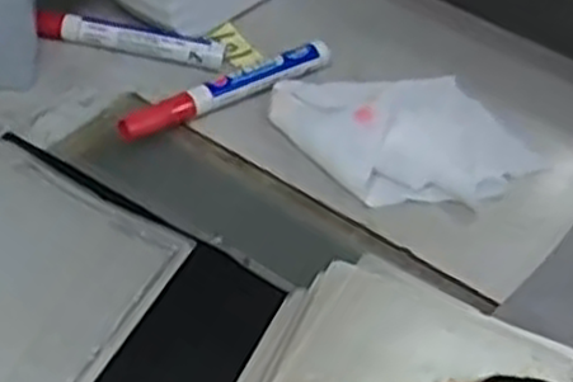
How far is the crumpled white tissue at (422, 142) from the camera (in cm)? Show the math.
Edge pixels: (290, 142), (525, 142)
True size ≈ 12.9 cm
Size in pixels = 525 − 290 = 235 px
Focal length ≈ 930 px
Depth = focal length × true size ÷ size in pixels = 930 × 12.9 ÷ 235 = 51.1 cm
